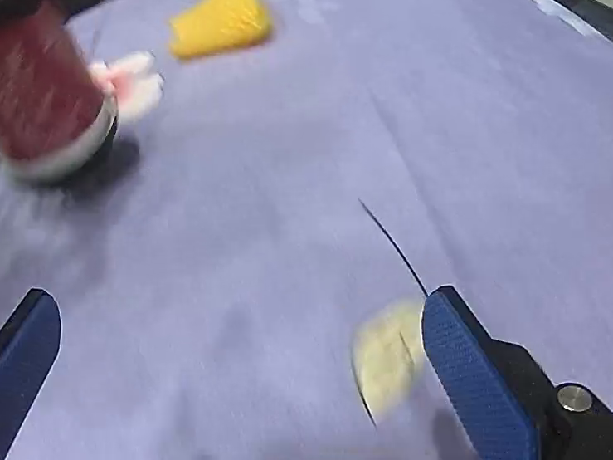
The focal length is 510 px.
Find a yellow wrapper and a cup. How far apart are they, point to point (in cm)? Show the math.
Yellow wrapper: pixel (227, 22), depth ~ 42.2 cm
Cup: pixel (16, 51), depth ~ 23.6 cm
Difference in the image plane ~ 11.9 cm
Depth difference = 42.2 - 23.6 = 18.6 cm
Straight-line distance = sqrt(difference in the image plane**2 + depth difference**2) = sqrt(11.9**2 + 18.6**2) = 22.1 cm
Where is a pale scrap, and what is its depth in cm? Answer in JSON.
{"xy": [385, 362], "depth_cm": 18.8}
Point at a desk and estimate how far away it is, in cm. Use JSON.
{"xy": [406, 134], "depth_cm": 27.9}
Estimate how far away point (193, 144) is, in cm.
34.3
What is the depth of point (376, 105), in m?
0.31
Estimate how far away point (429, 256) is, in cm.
21.8
